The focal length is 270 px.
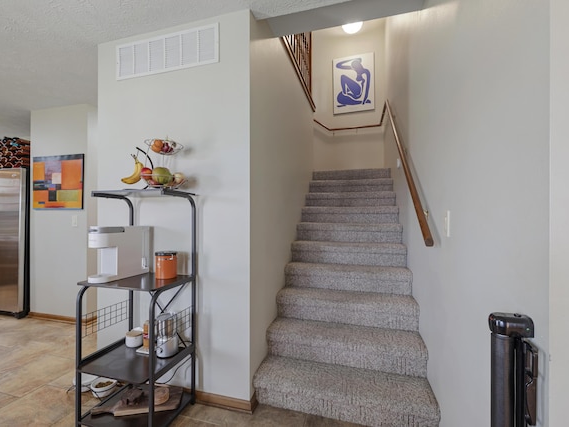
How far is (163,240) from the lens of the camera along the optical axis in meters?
1.86

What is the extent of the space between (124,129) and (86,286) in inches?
42.7

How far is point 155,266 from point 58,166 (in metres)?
2.57

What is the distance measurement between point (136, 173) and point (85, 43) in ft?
3.80

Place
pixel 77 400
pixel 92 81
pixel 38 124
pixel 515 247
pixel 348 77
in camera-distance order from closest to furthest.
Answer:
pixel 515 247, pixel 77 400, pixel 92 81, pixel 38 124, pixel 348 77

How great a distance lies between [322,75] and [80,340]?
483 centimetres

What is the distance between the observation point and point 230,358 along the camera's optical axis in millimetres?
1700

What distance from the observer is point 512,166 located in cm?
75

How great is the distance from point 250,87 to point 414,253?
64.7 inches

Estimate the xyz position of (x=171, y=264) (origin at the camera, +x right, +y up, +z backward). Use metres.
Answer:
(-0.68, -0.31, -1.66)

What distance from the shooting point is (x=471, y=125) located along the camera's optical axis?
3.35ft

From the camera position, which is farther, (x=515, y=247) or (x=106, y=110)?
(x=106, y=110)

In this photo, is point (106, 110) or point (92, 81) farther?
point (92, 81)

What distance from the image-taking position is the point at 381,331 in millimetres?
1926

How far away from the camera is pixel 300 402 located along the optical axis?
164 cm

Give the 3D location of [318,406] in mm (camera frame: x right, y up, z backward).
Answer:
(200, -1133, -1610)

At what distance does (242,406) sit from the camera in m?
1.67

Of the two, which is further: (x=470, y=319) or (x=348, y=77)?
(x=348, y=77)

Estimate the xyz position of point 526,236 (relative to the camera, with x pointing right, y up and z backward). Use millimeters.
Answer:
(608, -58, -688)

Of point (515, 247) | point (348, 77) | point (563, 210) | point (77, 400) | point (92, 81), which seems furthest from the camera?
point (348, 77)

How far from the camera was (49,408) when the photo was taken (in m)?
1.74

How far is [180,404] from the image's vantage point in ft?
5.43

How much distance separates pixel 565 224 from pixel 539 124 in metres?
0.23
